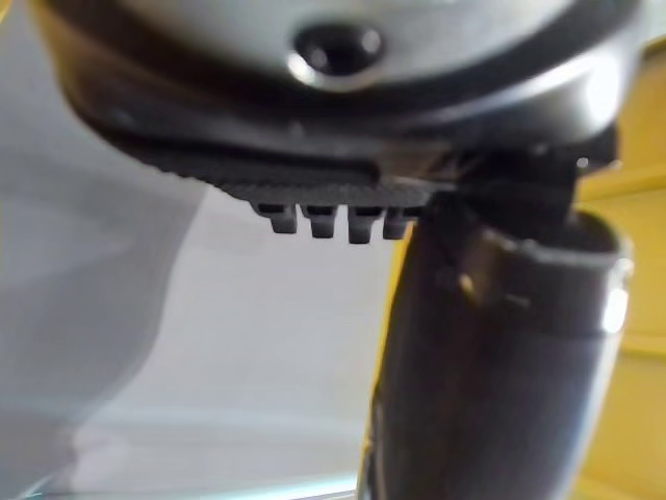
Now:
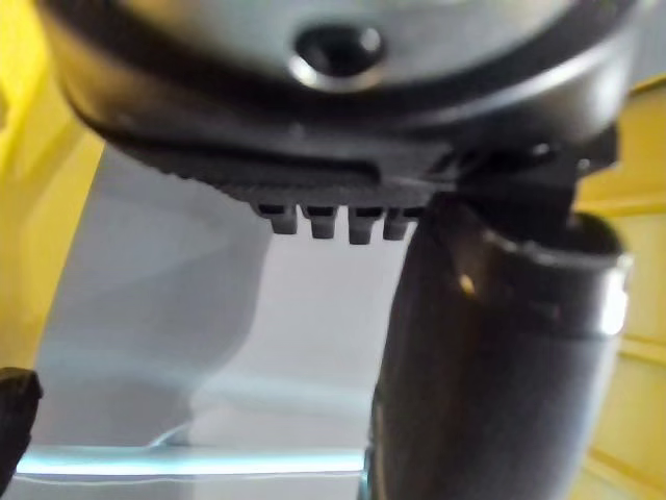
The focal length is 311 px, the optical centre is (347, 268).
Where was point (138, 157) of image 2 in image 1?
on the gripper
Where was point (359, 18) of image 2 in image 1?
moved
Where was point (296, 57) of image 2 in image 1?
moved
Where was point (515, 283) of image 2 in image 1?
on the gripper
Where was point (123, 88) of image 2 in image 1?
moved
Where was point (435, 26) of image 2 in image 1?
moved
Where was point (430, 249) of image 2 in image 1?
on the gripper
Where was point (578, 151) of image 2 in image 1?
on the gripper
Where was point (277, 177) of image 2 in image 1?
on the gripper
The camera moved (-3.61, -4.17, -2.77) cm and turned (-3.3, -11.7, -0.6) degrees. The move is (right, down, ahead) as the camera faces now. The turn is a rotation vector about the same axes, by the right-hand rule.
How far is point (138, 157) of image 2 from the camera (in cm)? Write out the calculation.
Match in image 1: it moves with the camera, so can't triangulate
Depth ~ 5.6 cm
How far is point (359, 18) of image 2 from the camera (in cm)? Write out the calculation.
Match in image 1: it moved, so can't triangulate
Depth ~ 4.2 cm
